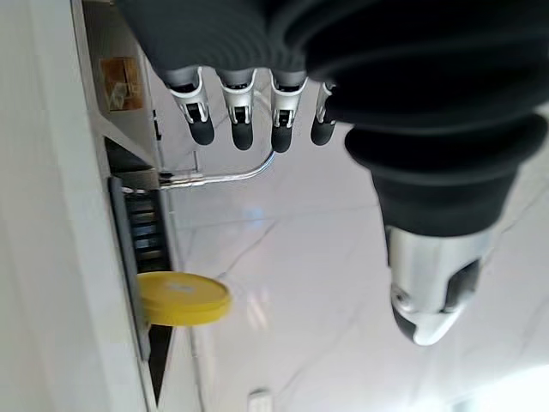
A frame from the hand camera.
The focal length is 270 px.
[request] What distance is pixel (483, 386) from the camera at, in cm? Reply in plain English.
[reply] The distance from the camera to pixel (483, 386) is 102.2 centimeters.
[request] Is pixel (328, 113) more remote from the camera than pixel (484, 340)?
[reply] No
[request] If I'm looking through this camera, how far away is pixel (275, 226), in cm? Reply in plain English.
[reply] The depth of pixel (275, 226) is 80.2 centimeters.
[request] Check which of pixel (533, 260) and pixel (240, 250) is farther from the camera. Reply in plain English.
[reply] Out of pixel (533, 260) and pixel (240, 250), the one further from the camera is pixel (533, 260).
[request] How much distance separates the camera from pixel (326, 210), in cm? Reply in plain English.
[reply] The distance between the camera and pixel (326, 210) comes out to 83.7 centimeters.
